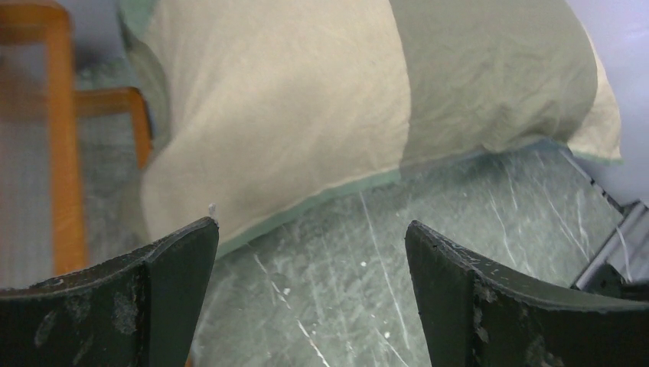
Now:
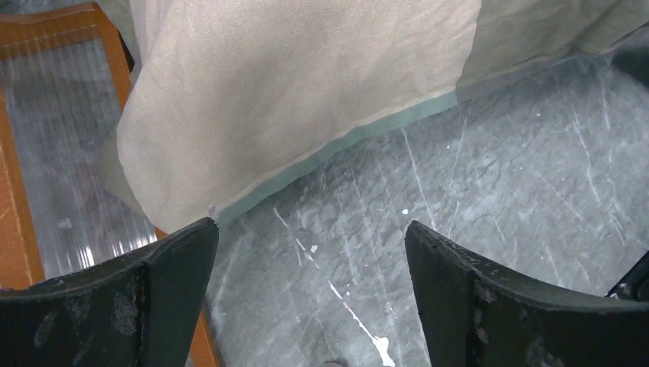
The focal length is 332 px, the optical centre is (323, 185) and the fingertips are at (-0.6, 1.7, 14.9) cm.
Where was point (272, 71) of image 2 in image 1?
[273, 142]
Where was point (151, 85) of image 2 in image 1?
[183, 144]
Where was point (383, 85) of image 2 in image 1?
[347, 159]
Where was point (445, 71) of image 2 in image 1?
[391, 153]
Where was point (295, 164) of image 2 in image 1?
[280, 213]
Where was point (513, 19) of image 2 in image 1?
[433, 123]
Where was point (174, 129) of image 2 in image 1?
[194, 177]
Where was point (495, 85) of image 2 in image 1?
[427, 167]
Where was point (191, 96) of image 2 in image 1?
[212, 154]
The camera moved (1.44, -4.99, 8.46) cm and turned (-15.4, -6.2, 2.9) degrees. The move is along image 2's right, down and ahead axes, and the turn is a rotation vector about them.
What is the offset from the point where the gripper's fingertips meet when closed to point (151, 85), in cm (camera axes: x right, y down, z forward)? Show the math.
Same point in image 1: (183, 144)
Lens distortion: small
With the camera's turn undone = (183, 144) rotated by (15.4, 6.2, -2.9) degrees = (212, 58)
Shift in x = 212 − 151 = 61 px
Pixels from centre = 212 − 323 = -111 px
Depth = (focal length × move right − pixels from centre × move ahead) / shift = (332 × 1.44 − (-111) × 8.46) / 61 = (478.08 − (-939.06)) / 61 = 1417.14 / 61 = 23.2 cm
Right of the camera ≈ -12.2 cm
Down from the camera ≈ -7.1 cm
Offset = (right, down, depth) − fingertips = (-12.2, -7.1, 23.2) − (-0.6, 1.7, 14.9) = (-11.6, -8.8, 8.3) cm
Would closing now pinch that exact spot? no
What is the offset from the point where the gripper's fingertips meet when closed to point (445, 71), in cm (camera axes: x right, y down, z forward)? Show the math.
Same point in image 1: (391, 153)
Lens distortion: small
With the camera's turn undone = (391, 153) rotated by (15.4, 6.2, -2.9) degrees = (431, 51)
Shift in y = 51 − 71 = -20 px
Pixels from centre = 51 − 185 = -134 px
Depth = (focal length × move down − pixels from centre × move ahead) / shift = (332 × (-4.99) − (-134) × 8.46) / (-20) = (-1656.68 − (-1133.64)) / (-20) = -523.04 / (-20) = 26.2 cm
Right of the camera ≈ 9.8 cm
Down from the camera ≈ -9.1 cm
Offset = (right, down, depth) − fingertips = (9.8, -9.1, 26.2) − (-0.6, 1.7, 14.9) = (10.4, -10.8, 11.3) cm
Would closing now pinch that exact spot? no
